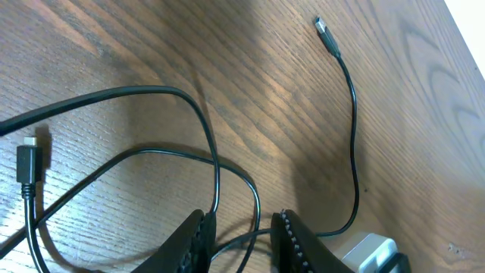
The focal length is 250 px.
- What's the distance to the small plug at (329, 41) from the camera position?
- 25.6 centimetres
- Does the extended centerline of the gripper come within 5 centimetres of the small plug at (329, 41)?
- No
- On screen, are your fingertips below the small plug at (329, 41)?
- Yes
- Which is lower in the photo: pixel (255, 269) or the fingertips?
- Pixel (255, 269)
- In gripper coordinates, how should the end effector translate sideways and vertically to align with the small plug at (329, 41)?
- Right by 8.9 centimetres; up by 4.9 centimetres
